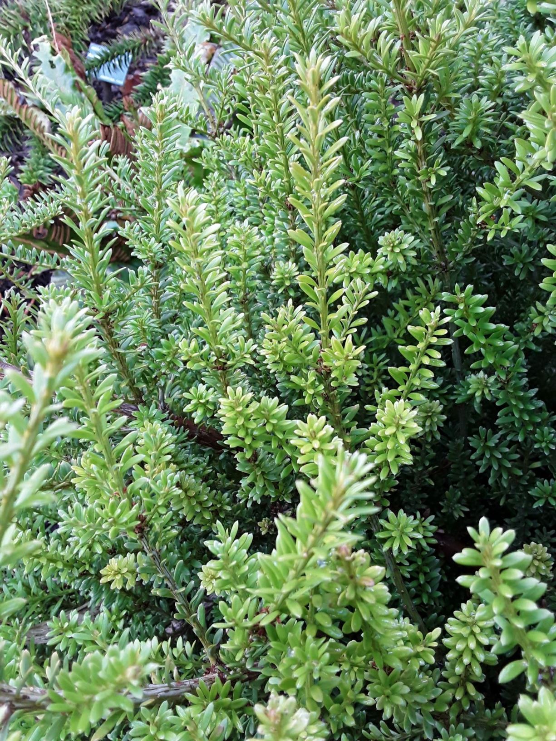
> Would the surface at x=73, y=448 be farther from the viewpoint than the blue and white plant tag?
no
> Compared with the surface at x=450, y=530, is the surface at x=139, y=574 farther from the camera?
no
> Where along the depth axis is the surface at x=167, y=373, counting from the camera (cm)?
62.2cm
